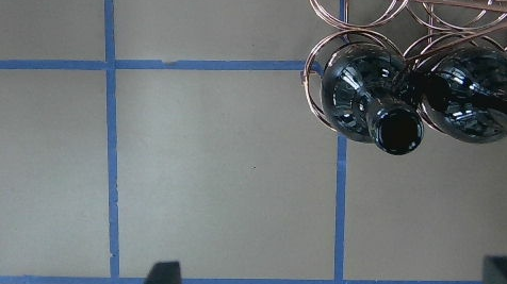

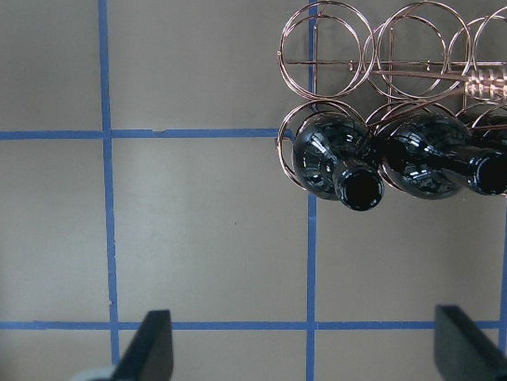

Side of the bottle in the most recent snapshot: right.
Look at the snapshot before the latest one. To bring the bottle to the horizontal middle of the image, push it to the left.
